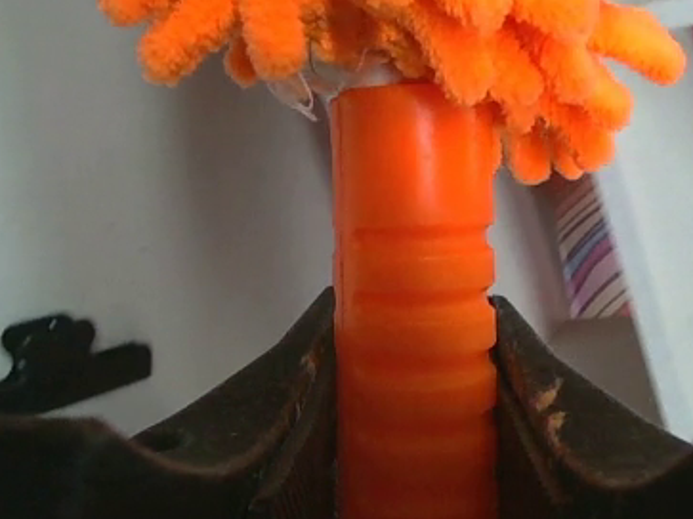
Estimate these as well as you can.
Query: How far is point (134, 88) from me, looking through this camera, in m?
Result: 0.424
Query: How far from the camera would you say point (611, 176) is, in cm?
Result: 29.2
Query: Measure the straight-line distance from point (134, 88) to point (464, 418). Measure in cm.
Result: 36.5
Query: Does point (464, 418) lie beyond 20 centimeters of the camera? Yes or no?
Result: No
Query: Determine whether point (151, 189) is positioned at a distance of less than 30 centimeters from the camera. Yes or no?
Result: No
